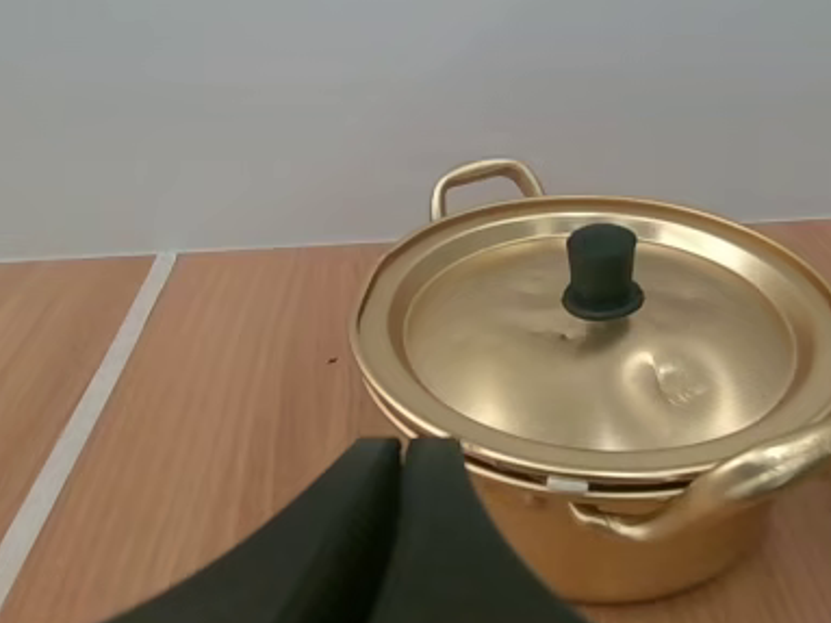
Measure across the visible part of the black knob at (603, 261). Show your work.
Physical size ≈ 3.2 cm
Edges: (603, 224), (603, 320)
Apparent size = 320 - 224 = 96 px
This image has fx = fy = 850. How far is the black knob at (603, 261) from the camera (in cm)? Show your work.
Depth = focal length × physical size / apparent size = 850 × 3.2 / 96 = 28.3 cm
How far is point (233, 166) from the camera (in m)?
0.474
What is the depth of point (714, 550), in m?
0.261
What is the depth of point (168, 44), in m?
0.438
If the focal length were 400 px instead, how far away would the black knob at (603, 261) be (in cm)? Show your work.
Depth = focal length × physical size / apparent size = 400 × 3.2 / 96 = 13.3 cm
